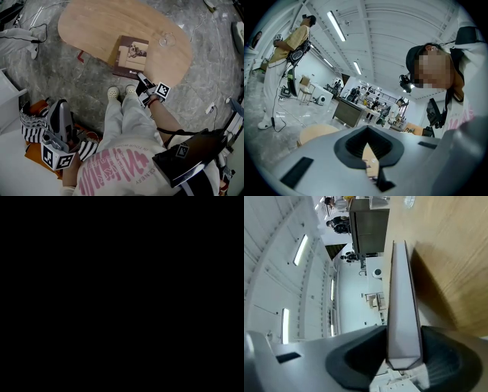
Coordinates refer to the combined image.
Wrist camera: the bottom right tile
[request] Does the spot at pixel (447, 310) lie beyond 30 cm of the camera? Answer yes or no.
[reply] no
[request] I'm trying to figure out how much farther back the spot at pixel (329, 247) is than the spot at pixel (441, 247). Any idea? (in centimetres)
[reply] The spot at pixel (329, 247) sits 484 cm further back.
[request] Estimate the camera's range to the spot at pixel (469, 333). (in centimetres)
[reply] Around 9 cm.
